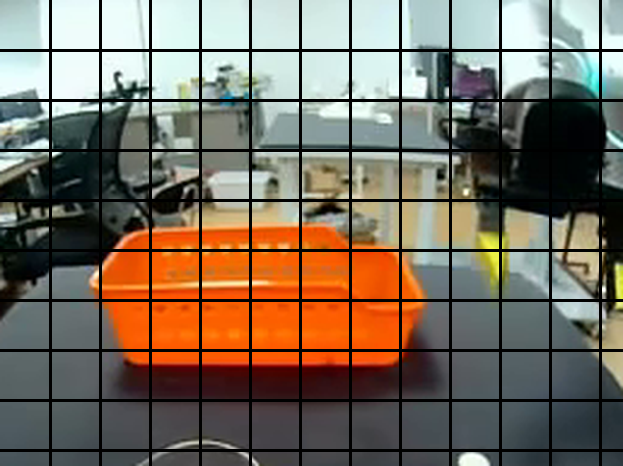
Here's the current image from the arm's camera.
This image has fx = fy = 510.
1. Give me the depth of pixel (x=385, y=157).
5.7 feet
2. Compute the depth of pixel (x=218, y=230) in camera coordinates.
1.8 feet
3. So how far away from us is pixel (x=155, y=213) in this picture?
6.5 feet
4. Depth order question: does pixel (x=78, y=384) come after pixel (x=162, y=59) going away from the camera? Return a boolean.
False
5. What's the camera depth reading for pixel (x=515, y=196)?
1.3 feet
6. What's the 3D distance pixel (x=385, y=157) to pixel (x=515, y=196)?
4.5 feet
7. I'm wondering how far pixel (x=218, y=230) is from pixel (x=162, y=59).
15.7 feet
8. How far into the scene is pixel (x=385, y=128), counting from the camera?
7.5 feet
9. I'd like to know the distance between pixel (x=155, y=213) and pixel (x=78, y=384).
5.3 feet
